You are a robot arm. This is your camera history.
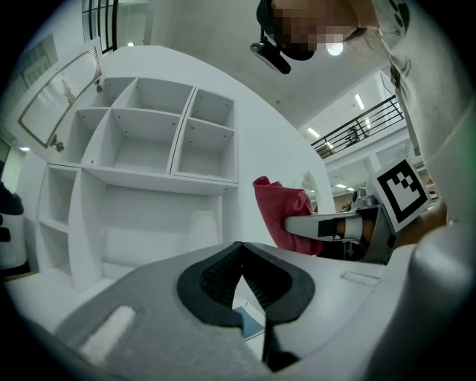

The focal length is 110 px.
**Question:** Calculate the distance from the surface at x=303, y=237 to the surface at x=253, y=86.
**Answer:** 486 cm

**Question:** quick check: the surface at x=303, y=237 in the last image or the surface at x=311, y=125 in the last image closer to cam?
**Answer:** the surface at x=303, y=237 in the last image

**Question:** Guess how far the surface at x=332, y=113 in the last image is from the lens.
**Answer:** 343 cm

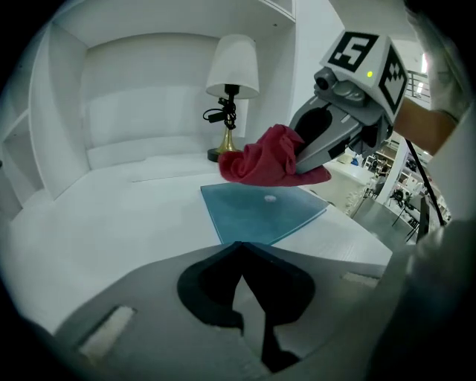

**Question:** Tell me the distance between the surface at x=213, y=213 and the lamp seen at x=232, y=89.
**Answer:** 32 cm

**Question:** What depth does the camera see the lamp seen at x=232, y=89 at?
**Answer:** 25 cm

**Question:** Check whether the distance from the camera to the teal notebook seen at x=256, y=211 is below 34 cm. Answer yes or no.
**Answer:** yes

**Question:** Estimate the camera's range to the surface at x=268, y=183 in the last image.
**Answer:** 13 cm

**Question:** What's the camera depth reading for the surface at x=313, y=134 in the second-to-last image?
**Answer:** 474 cm

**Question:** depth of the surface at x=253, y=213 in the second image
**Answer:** 16 cm

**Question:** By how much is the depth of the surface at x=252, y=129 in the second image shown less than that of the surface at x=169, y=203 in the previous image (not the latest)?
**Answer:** 12 cm

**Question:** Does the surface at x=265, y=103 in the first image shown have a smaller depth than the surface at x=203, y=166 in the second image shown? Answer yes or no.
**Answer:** no

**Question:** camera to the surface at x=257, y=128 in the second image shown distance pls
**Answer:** 40 cm

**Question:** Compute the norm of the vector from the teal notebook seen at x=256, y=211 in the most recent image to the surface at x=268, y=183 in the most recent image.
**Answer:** 5 cm

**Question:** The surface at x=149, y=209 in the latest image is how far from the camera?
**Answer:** 14 cm

